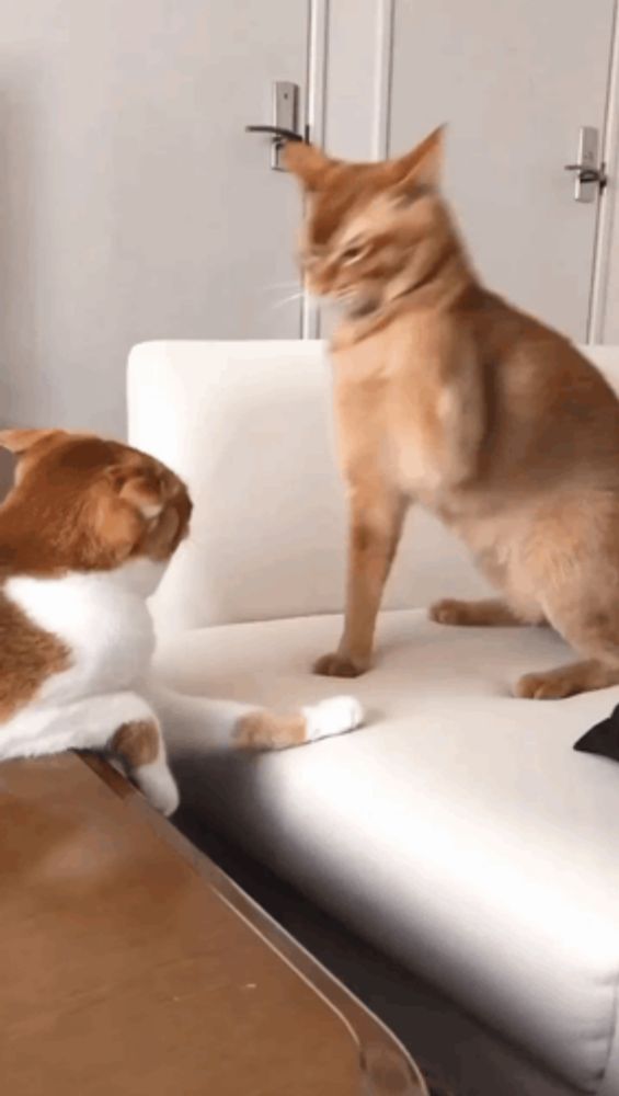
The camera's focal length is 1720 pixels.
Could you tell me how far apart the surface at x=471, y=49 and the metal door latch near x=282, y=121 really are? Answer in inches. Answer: Around 17.8 inches, point to point.
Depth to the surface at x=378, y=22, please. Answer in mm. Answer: Looks like 3088 millimeters.
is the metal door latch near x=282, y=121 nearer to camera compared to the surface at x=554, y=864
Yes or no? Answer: No
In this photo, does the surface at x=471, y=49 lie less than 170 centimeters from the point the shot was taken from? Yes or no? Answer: No
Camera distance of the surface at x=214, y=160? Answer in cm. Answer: 296.6 centimeters, roughly.
